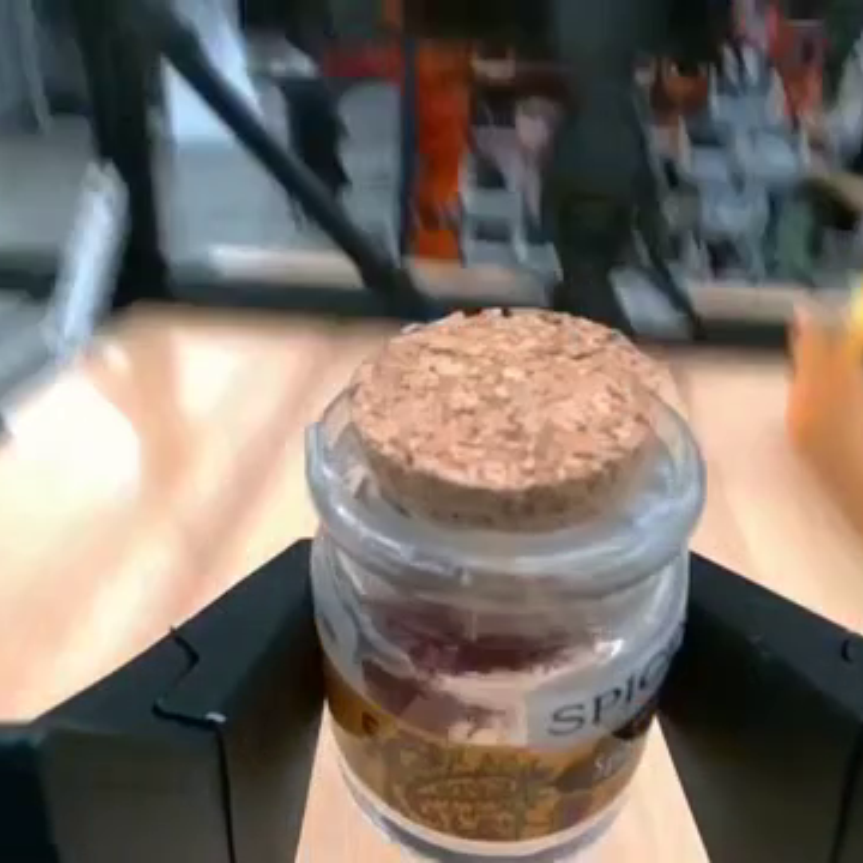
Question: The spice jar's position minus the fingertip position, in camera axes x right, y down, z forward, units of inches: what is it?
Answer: (-0.1, -0.6, -1.6)

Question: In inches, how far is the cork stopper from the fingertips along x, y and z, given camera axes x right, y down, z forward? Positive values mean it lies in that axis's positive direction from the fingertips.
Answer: (0.0, -0.9, -1.3)

